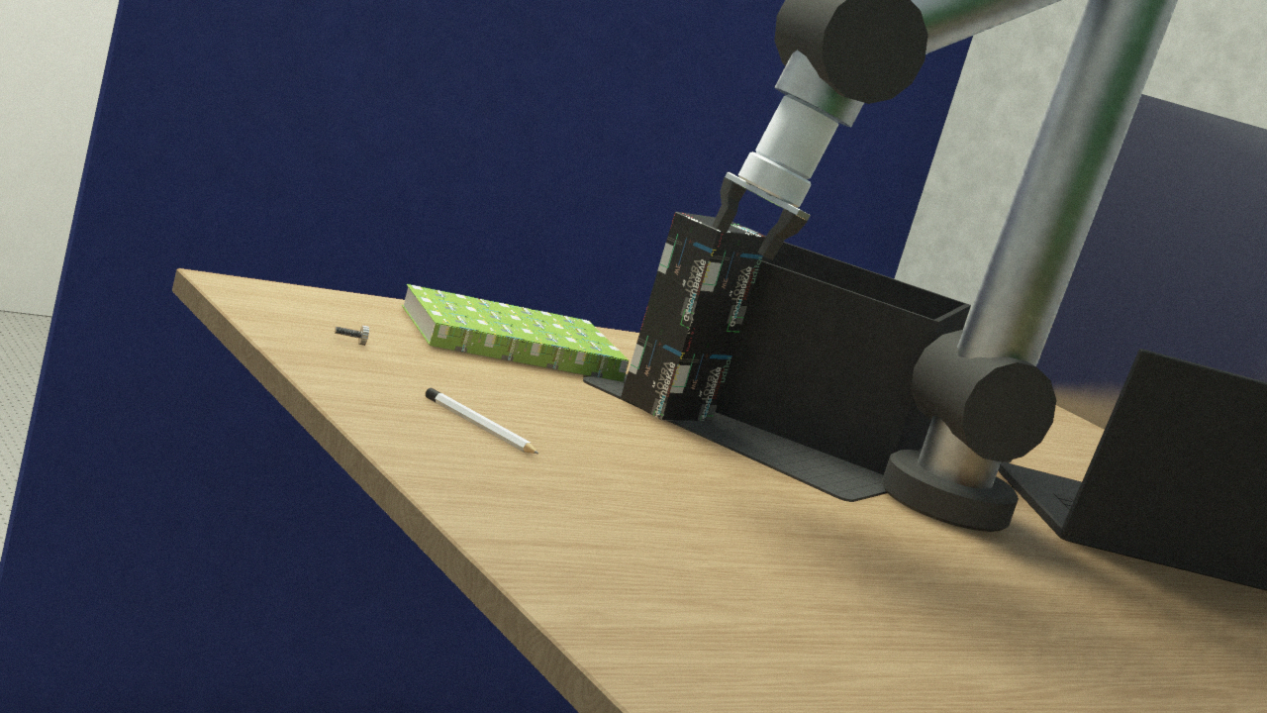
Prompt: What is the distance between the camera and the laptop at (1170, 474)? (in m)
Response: It's roughly 1.70 meters from the lens.

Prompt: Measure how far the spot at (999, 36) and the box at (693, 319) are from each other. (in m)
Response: They're about 4.37 meters apart.

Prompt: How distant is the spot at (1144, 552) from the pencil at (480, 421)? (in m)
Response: That's roughly 0.70 meters.

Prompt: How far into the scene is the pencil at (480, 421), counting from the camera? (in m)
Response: That's 1.52 meters.

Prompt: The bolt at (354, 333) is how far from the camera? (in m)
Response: Depth: 1.68 meters.

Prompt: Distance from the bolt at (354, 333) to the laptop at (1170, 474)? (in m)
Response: They're about 0.82 meters apart.

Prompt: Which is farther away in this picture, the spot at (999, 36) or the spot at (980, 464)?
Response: The farther one is the spot at (999, 36).

